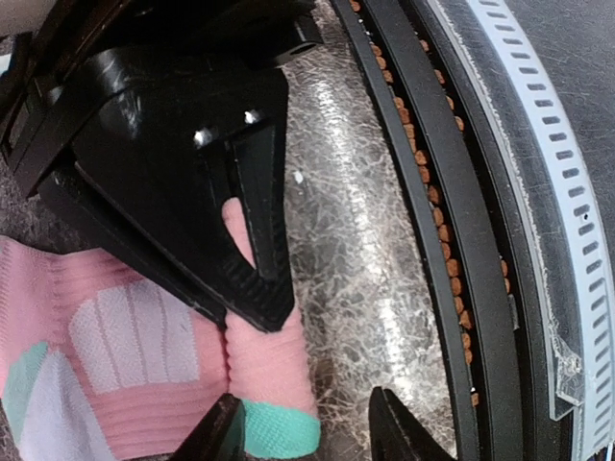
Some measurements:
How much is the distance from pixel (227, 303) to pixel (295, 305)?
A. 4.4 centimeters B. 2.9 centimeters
B.
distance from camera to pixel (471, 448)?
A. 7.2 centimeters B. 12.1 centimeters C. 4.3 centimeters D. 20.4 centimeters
B.
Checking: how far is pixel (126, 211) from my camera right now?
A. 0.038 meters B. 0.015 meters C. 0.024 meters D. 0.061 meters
D.
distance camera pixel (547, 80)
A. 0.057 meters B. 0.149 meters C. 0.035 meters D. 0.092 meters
B.
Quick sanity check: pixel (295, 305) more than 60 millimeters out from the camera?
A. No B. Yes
B.
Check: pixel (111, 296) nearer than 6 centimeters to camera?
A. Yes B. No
B.
